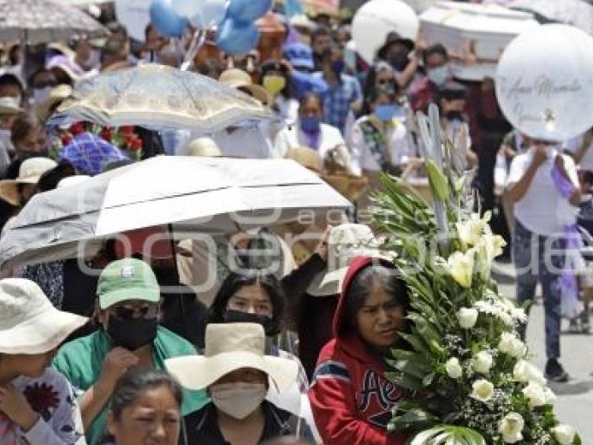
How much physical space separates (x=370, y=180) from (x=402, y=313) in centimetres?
932

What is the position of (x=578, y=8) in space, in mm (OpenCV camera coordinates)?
(3134, -2370, 21236)

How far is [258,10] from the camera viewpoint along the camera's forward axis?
15.5m

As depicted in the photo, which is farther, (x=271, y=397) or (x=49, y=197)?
(x=49, y=197)

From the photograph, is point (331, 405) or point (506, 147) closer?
point (331, 405)

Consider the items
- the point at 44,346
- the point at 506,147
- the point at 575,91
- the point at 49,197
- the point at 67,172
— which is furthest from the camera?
the point at 506,147

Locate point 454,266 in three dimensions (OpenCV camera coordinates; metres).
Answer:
(0.56, 0.15, 6.73)

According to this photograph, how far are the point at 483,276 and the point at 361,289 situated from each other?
17.8 inches

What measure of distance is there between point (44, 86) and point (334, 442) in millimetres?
12065

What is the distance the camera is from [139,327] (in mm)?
6967

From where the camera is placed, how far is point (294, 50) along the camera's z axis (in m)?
19.3

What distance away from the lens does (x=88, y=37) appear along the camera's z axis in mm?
20064

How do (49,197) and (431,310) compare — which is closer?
(431,310)

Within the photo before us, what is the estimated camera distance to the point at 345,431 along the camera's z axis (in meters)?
6.50

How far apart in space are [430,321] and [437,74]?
12463 mm

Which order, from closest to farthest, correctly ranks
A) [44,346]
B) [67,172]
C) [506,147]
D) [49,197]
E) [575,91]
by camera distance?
[44,346] < [49,197] < [67,172] < [575,91] < [506,147]

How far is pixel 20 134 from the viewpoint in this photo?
504 inches

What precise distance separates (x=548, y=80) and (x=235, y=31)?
397 cm

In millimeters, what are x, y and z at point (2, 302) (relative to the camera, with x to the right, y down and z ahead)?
(-973, 265, 6363)

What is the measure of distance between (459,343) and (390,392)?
304 millimetres

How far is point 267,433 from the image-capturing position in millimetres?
6547

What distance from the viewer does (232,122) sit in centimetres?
1050

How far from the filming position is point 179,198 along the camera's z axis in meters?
7.88
